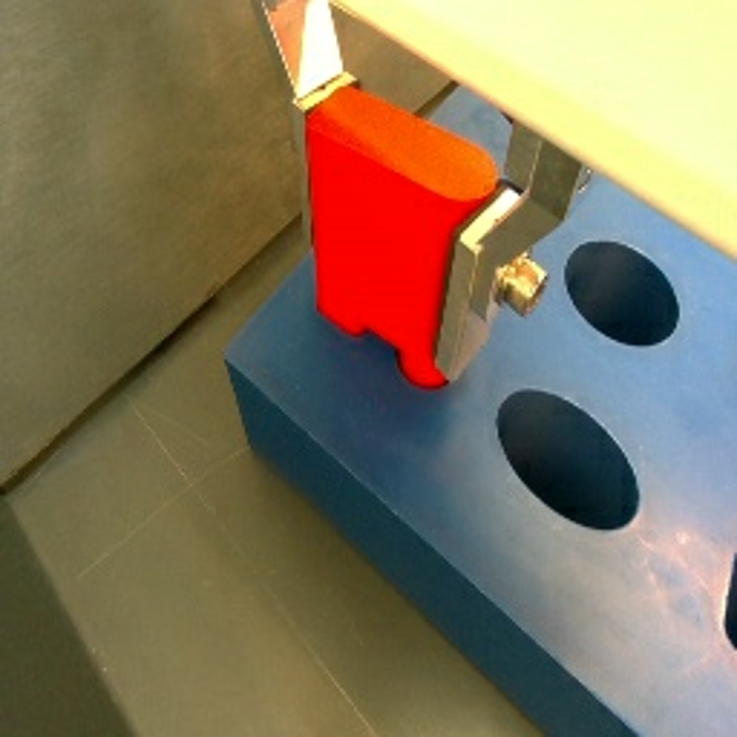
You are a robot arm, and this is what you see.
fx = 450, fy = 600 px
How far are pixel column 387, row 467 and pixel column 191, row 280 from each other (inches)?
Around 5.4 in, point to point.
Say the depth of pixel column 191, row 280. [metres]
Close to 0.224 m.
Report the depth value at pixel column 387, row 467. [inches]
5.5 in from the camera.
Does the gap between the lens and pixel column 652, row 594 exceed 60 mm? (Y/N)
Y
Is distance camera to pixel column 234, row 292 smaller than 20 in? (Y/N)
Y
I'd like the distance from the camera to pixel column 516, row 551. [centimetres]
12.9 cm, roughly.
